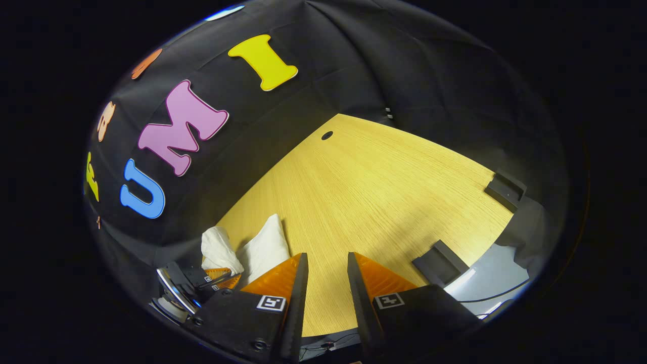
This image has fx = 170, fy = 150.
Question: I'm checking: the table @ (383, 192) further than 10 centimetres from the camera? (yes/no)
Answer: Yes.

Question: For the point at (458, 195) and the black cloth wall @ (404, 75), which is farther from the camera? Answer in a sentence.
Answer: When the point at (458, 195) and the black cloth wall @ (404, 75) are compared by camera distance, the farther is the black cloth wall @ (404, 75).

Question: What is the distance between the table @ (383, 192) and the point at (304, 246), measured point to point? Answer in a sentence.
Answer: The segment joining the table @ (383, 192) and the point at (304, 246) has a length of 22.5 centimetres.

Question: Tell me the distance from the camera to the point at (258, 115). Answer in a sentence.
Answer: The camera's distance to the point at (258, 115) comes out to 59.0 centimetres.

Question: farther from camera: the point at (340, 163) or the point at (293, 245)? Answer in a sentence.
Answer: In terms of distance to the camera, between the point at (340, 163) and the point at (293, 245) the larger belongs to the point at (340, 163).

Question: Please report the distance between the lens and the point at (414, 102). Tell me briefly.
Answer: The point at (414, 102) is at a depth of 63.9 centimetres.

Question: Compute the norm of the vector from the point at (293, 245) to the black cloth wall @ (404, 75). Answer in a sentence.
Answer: The distance from the point at (293, 245) to the black cloth wall @ (404, 75) is 91.2 centimetres.

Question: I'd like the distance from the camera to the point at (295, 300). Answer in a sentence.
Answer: The camera is separated from the point at (295, 300) by 7.4 centimetres.

